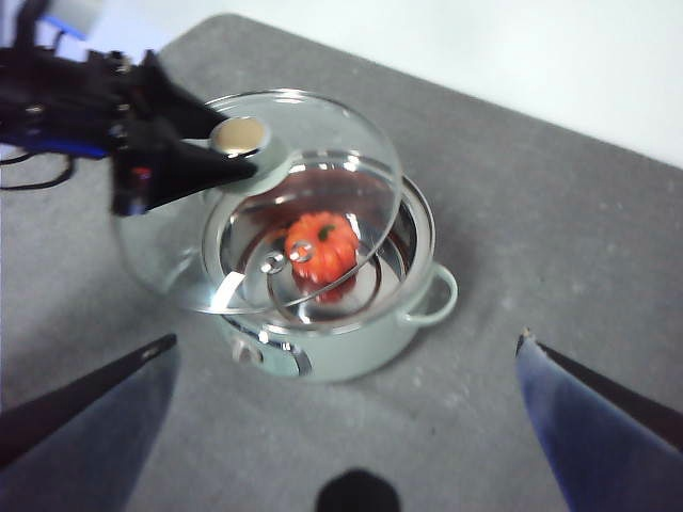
**what depth is the spot at pixel (369, 485) at
a) 472 millimeters
b) 229 millimeters**
a) 472 millimeters

**How far off is the pumpkin at (320, 248) from whoever took this picture?
a) 2031 millimeters
b) 1014 millimeters
c) 507 millimeters**
c) 507 millimeters

**Estimate the camera's range to the spot at pixel (601, 367).
a) 373 millimeters
b) 1087 millimeters
c) 533 millimeters
d) 761 millimeters**
c) 533 millimeters

**Is the spot at pixel (372, 176) or is the spot at pixel (633, 197) the farther one from the camera?
a) the spot at pixel (372, 176)
b) the spot at pixel (633, 197)**
b) the spot at pixel (633, 197)

**More than 430 millimeters between the camera and the spot at pixel (657, 45)?
a) No
b) Yes**
b) Yes

**I'd like to know the distance between the spot at pixel (369, 485) and the spot at pixel (601, 367).
a) 283 millimeters
b) 162 millimeters**
a) 283 millimeters

